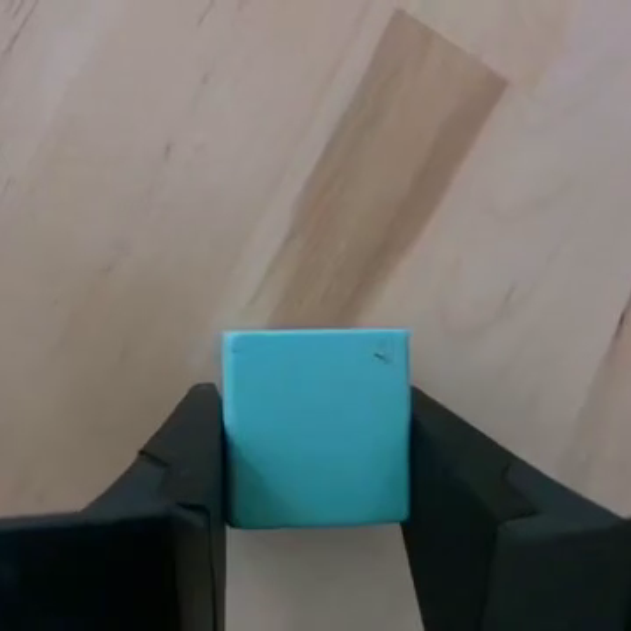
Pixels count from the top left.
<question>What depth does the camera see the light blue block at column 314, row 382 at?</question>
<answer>The depth is 89 mm.</answer>
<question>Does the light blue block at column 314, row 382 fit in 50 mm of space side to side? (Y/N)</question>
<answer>Y</answer>
